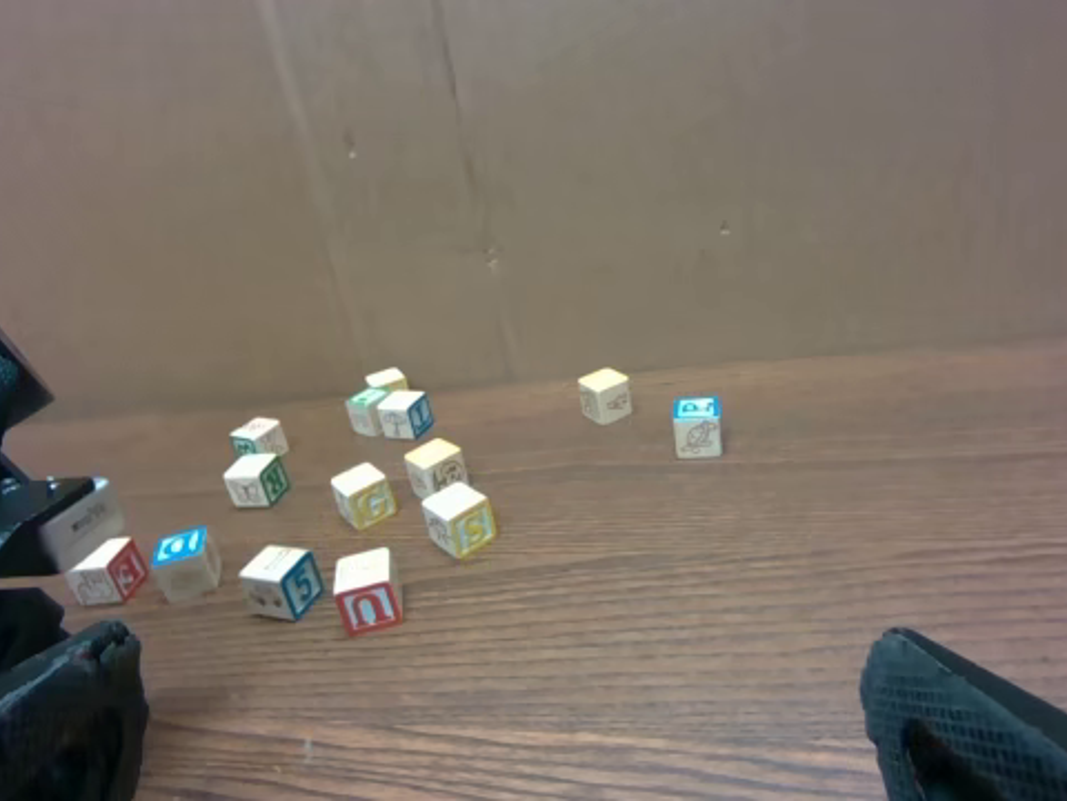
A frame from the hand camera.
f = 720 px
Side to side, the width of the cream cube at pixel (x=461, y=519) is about 0.042 m.
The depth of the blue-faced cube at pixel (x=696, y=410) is 0.480 m.
